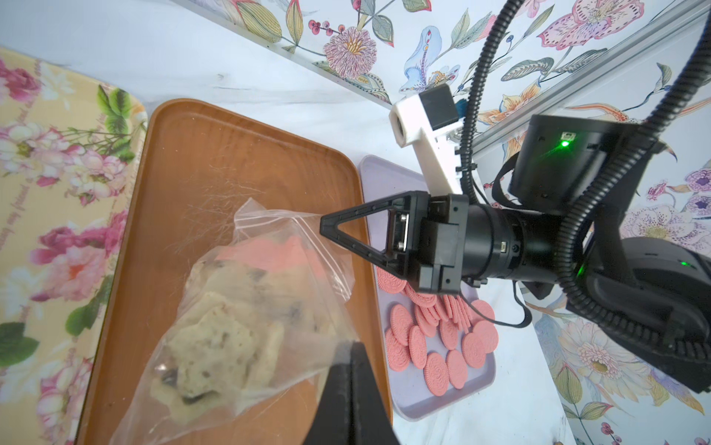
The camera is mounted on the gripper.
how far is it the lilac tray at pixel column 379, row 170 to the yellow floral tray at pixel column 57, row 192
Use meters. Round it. Straight line: 0.33 m.
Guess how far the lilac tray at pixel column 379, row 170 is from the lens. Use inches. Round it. Close to 15 in.
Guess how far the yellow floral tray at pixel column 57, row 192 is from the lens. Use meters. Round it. Roughly 0.16 m.
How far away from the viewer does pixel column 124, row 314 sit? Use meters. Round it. Pixel column 124, row 314 sits about 0.16 m away.
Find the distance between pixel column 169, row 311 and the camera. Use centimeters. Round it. It's 18 cm away.
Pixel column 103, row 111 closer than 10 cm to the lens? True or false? false
